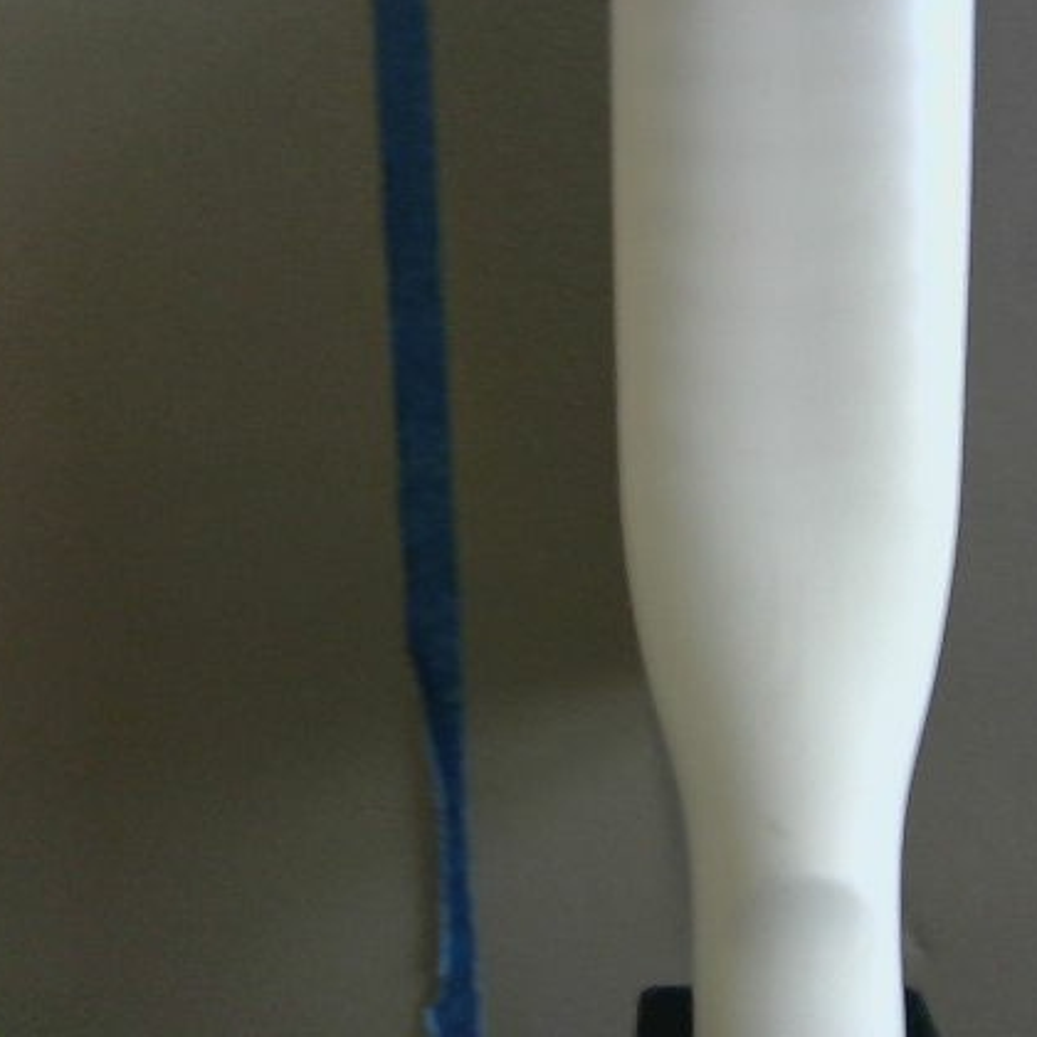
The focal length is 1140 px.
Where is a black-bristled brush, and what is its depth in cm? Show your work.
Position in the image: (786, 346)
Endpoints: (618, 444), (961, 444)
Apparent size = 961 - 618 = 343 px
Real size ≈ 3.2 cm
Distance = focal length × real size / apparent size = 1140 × 3.2 / 343 = 10.6 cm
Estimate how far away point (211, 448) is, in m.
0.20
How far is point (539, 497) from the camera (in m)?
0.19
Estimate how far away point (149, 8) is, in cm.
20.0
